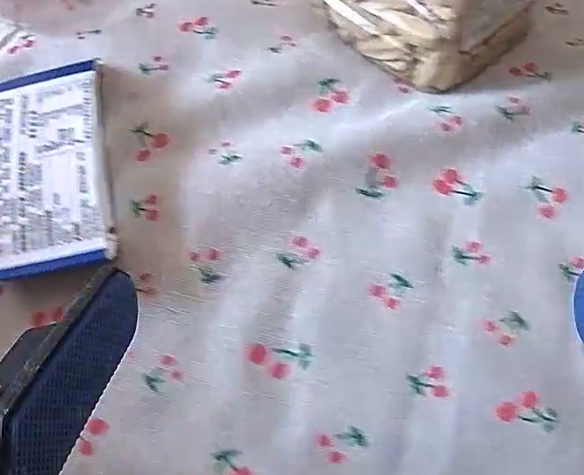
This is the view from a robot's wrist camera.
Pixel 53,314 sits 0.179 m from the camera.
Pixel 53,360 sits 0.082 m from the camera.
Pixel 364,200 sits 0.196 m from the camera.
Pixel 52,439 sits 0.078 m from the camera.
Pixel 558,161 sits 0.198 m from the camera.
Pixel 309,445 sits 0.158 m from the camera.
